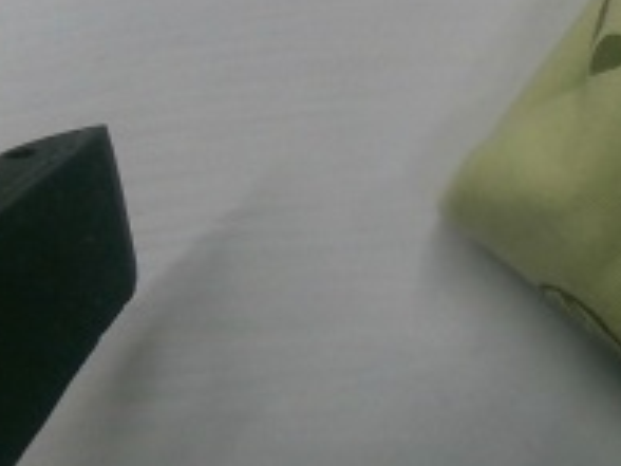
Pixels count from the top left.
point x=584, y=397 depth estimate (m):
0.10
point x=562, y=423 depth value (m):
0.10
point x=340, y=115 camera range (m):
0.12
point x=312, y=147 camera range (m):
0.12
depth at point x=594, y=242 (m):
0.08
